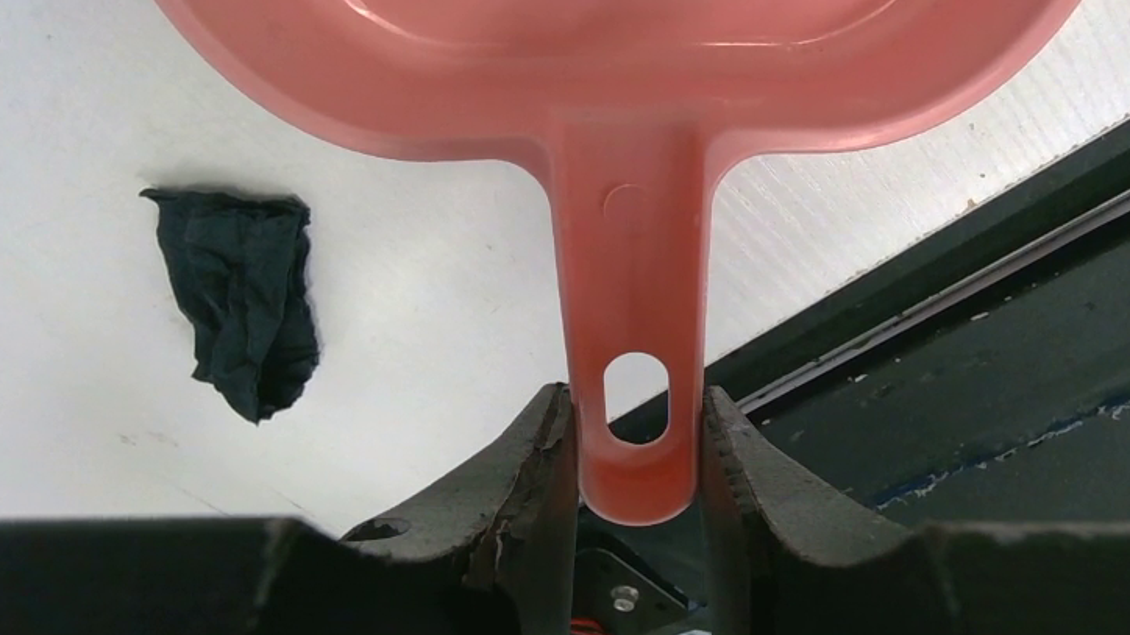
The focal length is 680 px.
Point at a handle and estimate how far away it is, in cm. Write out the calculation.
Location: (628, 183)
Edges: (564, 322), (703, 322)
Size in the image = 703 - 564 = 139 px
Actual size ~ 2.6 cm
Depth = focal length * actual size / size in the image = 680 * 2.6 / 139 = 12.7 cm
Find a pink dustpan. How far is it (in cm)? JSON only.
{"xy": [500, 81], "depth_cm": 12.5}
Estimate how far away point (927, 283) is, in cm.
21.8
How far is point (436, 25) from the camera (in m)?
0.129
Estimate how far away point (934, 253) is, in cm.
20.8
